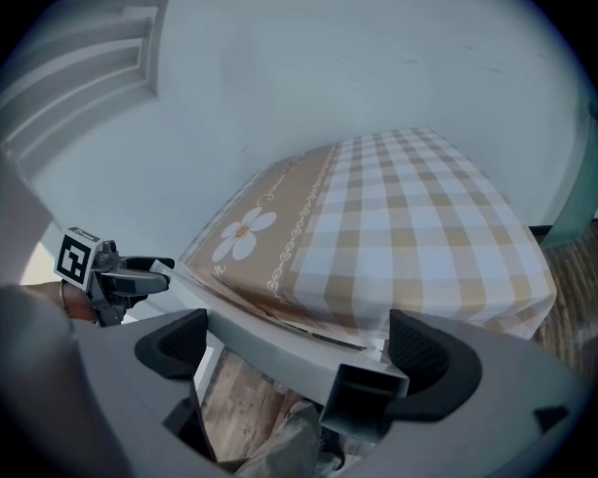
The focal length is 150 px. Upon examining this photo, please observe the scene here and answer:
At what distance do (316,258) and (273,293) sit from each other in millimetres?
79

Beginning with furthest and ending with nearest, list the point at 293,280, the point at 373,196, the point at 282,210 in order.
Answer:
the point at 282,210, the point at 373,196, the point at 293,280

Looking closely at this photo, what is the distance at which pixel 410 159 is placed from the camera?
26.8cm

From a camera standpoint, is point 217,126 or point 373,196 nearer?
point 373,196

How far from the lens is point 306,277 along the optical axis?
0.186 metres

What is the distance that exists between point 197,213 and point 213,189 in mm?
212

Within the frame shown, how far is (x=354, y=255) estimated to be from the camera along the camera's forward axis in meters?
0.179

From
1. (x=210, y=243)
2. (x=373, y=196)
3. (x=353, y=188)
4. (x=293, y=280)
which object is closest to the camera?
(x=293, y=280)

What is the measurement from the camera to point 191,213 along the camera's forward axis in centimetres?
83.1

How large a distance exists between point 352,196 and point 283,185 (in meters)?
0.239

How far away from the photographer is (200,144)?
77.2 cm

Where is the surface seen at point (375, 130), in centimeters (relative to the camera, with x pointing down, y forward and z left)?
(-45.2, 49.8, -31.6)

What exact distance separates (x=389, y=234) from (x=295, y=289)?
14.2cm

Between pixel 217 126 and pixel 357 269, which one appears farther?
pixel 217 126

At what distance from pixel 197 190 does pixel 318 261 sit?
1032mm

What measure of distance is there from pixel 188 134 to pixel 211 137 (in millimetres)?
209

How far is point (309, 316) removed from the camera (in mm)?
222

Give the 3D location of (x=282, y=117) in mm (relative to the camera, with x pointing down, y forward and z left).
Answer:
(-555, 566, 74)

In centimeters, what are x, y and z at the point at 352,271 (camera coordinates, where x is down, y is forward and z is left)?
(3.8, 16.5, -6.3)

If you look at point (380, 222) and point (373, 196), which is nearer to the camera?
point (380, 222)

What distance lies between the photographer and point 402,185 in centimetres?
22.4

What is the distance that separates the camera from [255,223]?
0.340m

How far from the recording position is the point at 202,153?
81.8 centimetres
